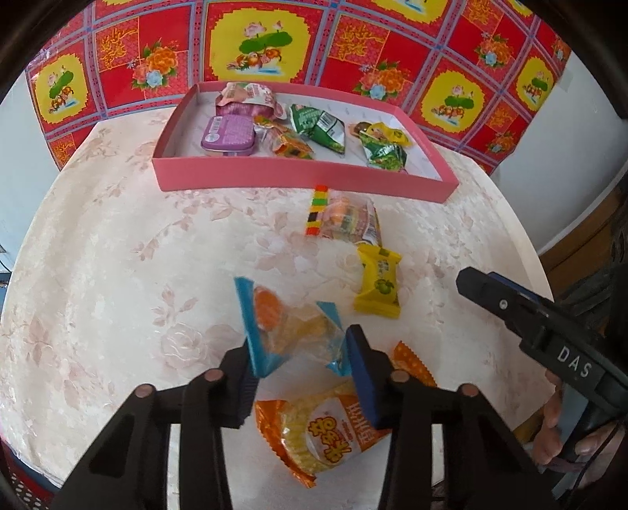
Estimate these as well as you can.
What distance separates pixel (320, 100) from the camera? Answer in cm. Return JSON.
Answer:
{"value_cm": 26.1}
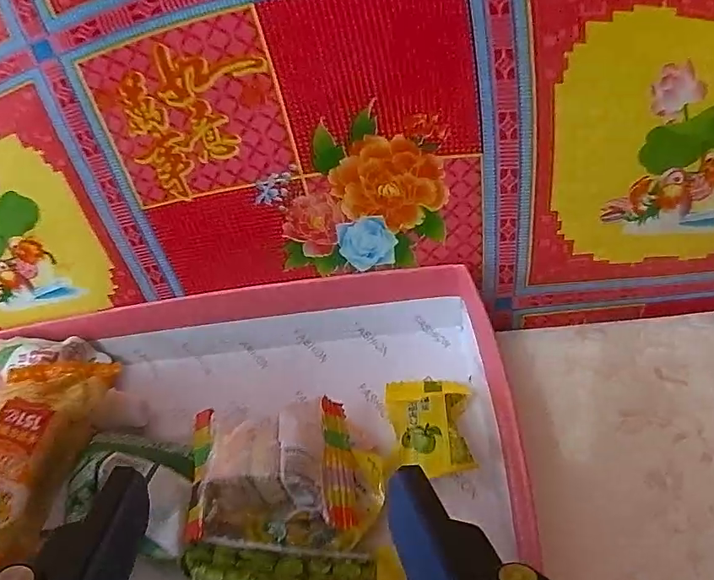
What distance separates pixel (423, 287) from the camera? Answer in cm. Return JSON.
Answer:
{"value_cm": 21.3}
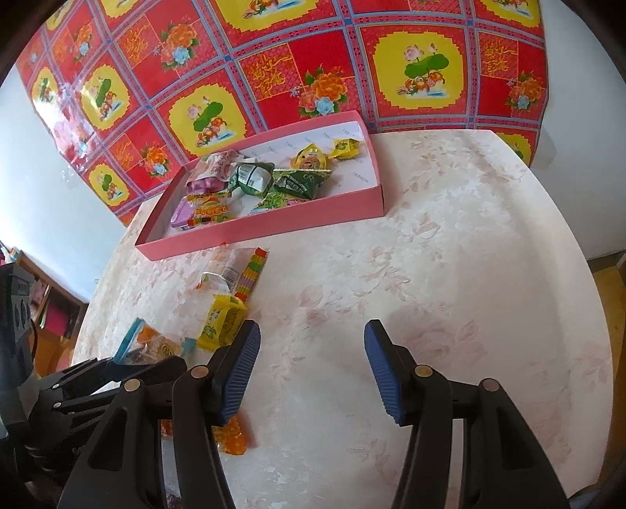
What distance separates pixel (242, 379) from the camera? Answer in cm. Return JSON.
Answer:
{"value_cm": 8.8}
